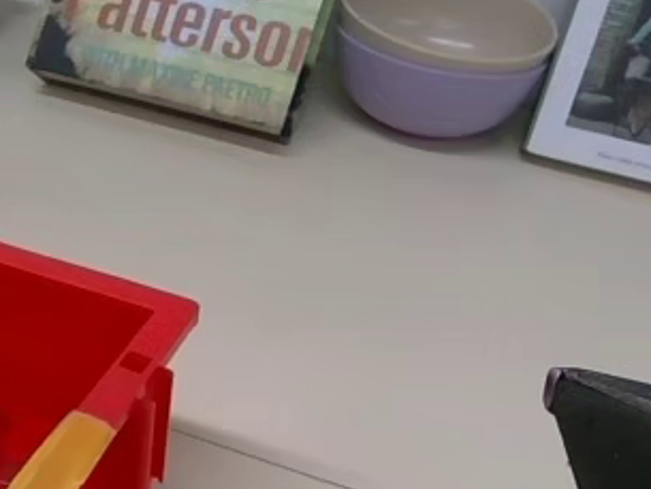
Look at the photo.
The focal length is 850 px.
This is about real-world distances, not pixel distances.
The spot at pixel (380, 77) and the spot at pixel (620, 214) sit about 0.16 m from each other.
As far as I can tell, the spot at pixel (380, 77) is 0.52 m from the camera.
The distance of the spot at pixel (235, 432) from the spot at pixel (598, 349) is about 0.18 m.
Looking through the camera, the spot at pixel (611, 75) is about 0.54 m away.
Measured from the camera, the spot at pixel (620, 214) is 0.52 m away.
The spot at pixel (598, 349) sits 0.40 m from the camera.
